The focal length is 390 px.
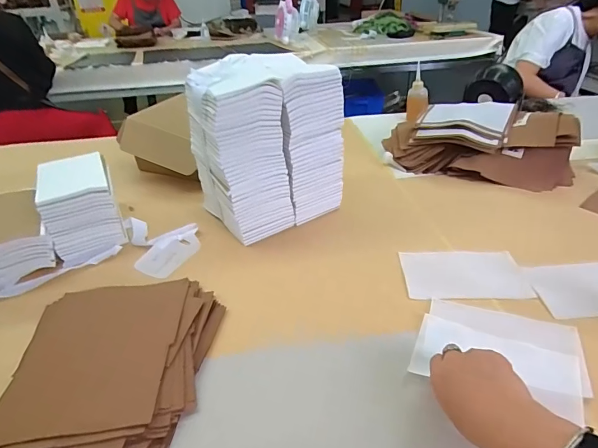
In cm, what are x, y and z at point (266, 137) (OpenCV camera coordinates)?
(-5.3, -14.1, 63.5)

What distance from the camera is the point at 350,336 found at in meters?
0.538

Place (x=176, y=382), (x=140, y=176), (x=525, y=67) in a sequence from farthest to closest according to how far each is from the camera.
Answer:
(x=525, y=67), (x=140, y=176), (x=176, y=382)

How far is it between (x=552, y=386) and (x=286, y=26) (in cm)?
243.2

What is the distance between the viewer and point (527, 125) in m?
0.826

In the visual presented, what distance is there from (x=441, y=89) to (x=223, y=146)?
2.447m

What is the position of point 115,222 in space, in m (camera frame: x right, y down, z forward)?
(-0.333, -0.003, 0.708)

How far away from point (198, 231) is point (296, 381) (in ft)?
1.179

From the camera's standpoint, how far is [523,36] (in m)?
1.540

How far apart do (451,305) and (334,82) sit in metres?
0.392

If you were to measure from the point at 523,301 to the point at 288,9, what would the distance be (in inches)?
91.15

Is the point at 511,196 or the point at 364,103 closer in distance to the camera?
the point at 511,196

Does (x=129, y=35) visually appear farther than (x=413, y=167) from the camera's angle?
Yes

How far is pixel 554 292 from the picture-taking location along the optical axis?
0.555m

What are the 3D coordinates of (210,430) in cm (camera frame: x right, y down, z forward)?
(-9.8, 23.0, 43.3)

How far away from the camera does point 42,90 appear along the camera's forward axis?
70.91 inches

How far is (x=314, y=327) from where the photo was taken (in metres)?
0.557

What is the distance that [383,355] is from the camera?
1.656 ft

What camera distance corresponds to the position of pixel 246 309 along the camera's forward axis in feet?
1.882

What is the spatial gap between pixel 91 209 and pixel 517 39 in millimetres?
1689

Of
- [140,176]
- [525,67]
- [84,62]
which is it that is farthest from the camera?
[84,62]

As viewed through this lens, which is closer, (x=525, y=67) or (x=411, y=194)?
(x=411, y=194)

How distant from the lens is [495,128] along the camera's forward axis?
85.2cm
